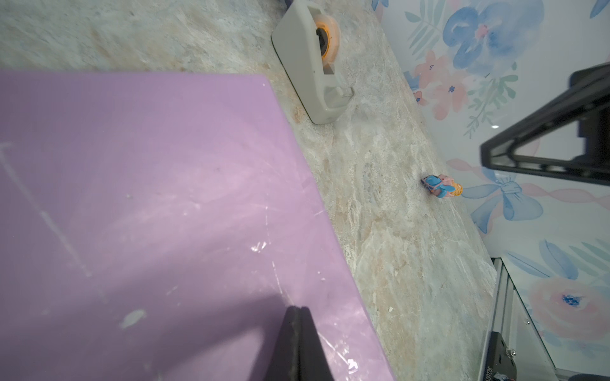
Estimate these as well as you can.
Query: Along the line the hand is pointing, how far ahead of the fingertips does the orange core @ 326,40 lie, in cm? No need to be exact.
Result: 22
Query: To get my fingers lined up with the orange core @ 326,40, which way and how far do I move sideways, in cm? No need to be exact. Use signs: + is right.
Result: 3
